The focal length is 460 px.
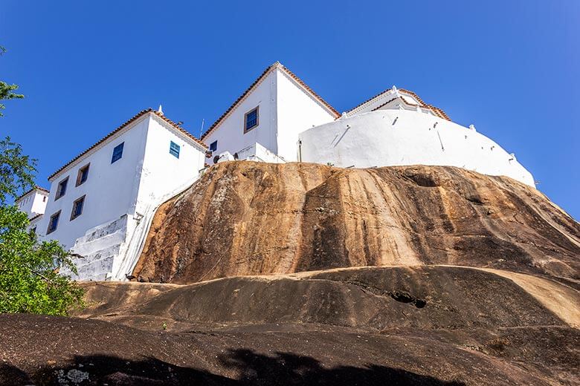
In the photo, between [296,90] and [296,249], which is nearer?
[296,249]

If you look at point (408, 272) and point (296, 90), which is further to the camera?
point (296, 90)

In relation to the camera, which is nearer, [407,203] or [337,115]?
[407,203]

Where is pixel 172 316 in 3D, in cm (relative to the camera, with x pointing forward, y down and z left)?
(1378, 370, 350)

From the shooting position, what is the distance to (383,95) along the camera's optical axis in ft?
123

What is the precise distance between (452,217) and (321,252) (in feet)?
21.8

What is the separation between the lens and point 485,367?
8.88 meters

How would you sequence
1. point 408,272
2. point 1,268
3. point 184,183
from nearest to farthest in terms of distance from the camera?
point 1,268 < point 408,272 < point 184,183

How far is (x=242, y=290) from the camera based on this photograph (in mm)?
14352

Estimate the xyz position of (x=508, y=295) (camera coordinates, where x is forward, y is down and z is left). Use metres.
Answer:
(12.52, 2.79, -5.94)

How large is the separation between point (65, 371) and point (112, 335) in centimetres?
134

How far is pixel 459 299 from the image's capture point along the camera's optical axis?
41.4 ft

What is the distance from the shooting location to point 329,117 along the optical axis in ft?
118

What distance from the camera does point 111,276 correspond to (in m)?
20.8

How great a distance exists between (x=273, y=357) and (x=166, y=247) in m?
14.0

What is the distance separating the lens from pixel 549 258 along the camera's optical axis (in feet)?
55.1

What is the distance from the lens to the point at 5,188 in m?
13.5

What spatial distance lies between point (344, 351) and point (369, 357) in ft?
1.56

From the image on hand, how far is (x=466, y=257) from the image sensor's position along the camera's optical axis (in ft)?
59.5

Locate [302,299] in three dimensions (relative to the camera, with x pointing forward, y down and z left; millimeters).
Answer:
(13086, 3025, -348)

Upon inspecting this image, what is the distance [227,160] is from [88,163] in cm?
985

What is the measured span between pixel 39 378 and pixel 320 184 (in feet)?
62.4

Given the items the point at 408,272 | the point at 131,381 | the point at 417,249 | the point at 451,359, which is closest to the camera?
the point at 131,381
